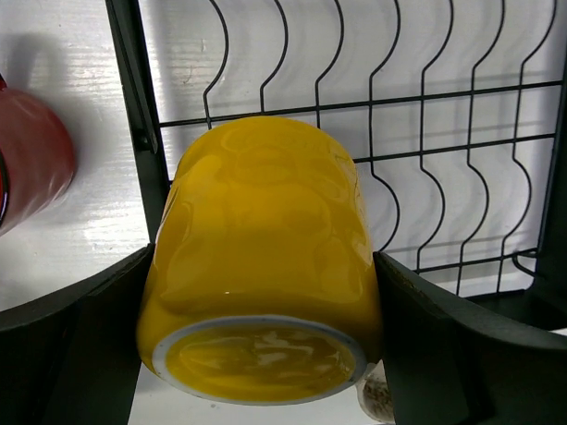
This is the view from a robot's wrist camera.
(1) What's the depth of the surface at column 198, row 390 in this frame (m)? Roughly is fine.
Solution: 0.12 m.
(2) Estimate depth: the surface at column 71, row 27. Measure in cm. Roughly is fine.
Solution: 23 cm.
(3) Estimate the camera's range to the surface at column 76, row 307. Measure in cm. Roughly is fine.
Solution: 9 cm.
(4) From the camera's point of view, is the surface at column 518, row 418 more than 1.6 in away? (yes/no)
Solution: Yes.
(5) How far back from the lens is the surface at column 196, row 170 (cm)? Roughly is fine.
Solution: 13 cm.
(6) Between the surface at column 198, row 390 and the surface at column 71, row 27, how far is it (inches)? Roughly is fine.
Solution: 9 in.
